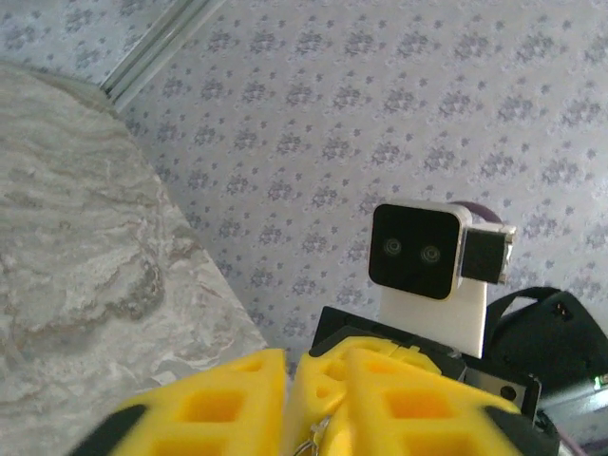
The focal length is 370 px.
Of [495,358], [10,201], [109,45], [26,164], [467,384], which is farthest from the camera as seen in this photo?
[109,45]

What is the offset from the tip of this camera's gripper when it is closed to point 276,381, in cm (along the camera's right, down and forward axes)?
(-0.8, -0.5, -1.9)

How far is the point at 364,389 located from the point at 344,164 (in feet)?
1.979

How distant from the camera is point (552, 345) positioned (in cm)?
20.5

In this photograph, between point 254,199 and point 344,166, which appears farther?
point 254,199

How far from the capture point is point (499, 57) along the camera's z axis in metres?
0.561

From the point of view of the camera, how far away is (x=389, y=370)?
77mm

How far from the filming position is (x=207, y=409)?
2.83 inches

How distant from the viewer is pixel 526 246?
0.585 meters

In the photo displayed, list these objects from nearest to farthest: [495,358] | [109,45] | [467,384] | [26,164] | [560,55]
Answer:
[467,384], [495,358], [26,164], [560,55], [109,45]

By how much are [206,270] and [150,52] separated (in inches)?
16.84

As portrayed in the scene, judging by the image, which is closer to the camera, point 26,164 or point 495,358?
point 495,358

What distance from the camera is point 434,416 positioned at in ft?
0.224

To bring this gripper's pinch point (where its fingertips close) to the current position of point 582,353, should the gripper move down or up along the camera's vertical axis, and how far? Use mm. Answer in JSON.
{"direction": "down", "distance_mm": 32}

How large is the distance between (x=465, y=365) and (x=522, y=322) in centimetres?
9.7

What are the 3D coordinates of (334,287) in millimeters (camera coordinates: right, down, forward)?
(48, 108, 690)

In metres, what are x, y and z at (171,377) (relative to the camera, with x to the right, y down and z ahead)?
(-0.177, 0.192, 0.477)

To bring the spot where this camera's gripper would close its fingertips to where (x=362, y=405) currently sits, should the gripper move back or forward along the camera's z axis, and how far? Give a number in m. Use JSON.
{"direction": "back", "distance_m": 0.029}

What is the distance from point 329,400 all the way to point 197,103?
0.711 metres

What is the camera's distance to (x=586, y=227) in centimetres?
55.8

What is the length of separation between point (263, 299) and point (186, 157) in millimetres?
322

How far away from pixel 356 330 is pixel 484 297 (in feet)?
0.197

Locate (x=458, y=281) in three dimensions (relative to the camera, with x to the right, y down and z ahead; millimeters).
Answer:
(67, 24, 166)

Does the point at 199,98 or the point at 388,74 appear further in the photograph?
the point at 199,98

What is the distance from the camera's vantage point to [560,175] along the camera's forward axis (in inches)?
21.99

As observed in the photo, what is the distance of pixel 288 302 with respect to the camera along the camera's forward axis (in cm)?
72.2

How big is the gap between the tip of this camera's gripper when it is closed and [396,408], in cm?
2.7
